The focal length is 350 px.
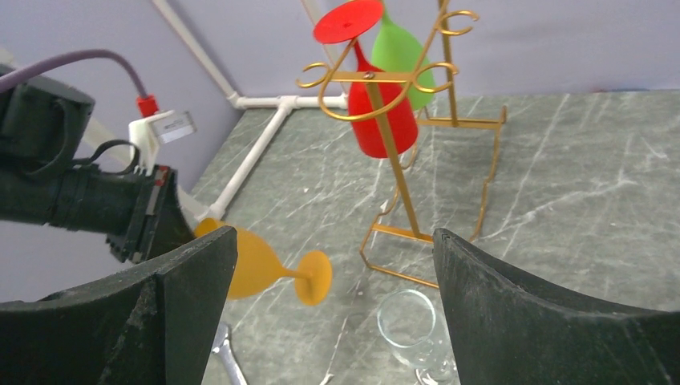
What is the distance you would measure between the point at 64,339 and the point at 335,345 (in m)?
0.49

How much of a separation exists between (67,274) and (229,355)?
0.39 m

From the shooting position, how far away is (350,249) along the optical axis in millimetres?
596

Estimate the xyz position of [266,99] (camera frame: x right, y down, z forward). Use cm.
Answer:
(-21.4, -24.7, 93.4)

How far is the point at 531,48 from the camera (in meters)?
0.61

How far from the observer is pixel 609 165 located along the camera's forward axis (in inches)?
20.75

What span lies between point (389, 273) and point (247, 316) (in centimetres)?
25.4

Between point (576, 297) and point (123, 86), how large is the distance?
873 millimetres

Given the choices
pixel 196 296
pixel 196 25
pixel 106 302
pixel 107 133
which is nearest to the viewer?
pixel 106 302

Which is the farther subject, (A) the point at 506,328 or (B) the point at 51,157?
(B) the point at 51,157

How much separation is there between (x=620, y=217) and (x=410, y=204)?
0.980 ft

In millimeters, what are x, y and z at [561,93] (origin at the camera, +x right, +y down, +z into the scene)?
(399, -180, 639)

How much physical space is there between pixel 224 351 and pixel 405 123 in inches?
17.98

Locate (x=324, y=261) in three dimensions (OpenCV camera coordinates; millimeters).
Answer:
(-29, 95, 469)

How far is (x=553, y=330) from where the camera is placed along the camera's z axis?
62 millimetres

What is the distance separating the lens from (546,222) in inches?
20.03

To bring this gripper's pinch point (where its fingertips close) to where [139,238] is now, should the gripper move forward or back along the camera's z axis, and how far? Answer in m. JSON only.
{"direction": "forward", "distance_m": 0.181}

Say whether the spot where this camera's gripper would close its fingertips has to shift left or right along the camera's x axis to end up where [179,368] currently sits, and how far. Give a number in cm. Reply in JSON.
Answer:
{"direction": "left", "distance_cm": 4.2}

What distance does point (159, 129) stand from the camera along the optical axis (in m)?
0.33

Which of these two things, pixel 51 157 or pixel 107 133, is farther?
pixel 107 133

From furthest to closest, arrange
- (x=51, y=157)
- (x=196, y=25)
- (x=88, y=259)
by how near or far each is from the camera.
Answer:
(x=196, y=25)
(x=88, y=259)
(x=51, y=157)

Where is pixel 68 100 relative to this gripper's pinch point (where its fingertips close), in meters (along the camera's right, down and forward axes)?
(-0.213, -0.090, 0.122)

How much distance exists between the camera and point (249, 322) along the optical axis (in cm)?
58.0

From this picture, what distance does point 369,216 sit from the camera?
0.62m

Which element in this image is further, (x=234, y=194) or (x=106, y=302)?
(x=234, y=194)

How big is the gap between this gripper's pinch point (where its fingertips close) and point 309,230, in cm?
51.1

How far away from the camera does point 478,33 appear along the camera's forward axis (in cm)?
61.7
